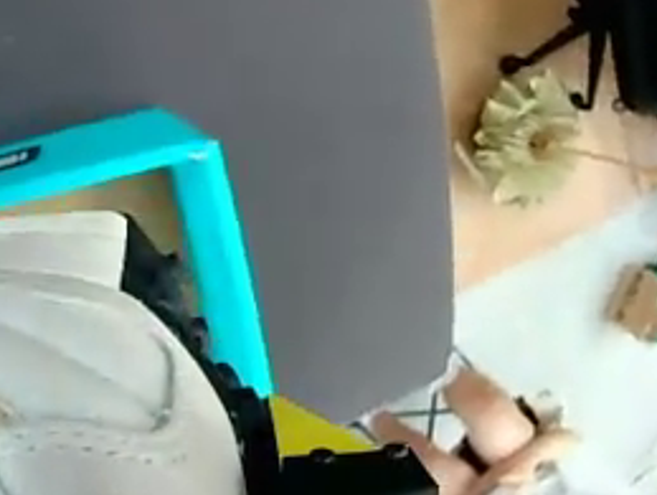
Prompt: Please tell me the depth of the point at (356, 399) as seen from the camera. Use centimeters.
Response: That's 51.8 cm.

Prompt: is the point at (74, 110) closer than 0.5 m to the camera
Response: yes

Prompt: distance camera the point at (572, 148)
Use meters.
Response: The depth is 1.409 m.

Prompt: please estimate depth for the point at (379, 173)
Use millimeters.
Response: Roughly 440 mm.

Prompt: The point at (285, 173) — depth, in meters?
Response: It's about 0.401 m away.

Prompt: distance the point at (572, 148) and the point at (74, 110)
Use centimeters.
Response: Just about 140.9 cm.

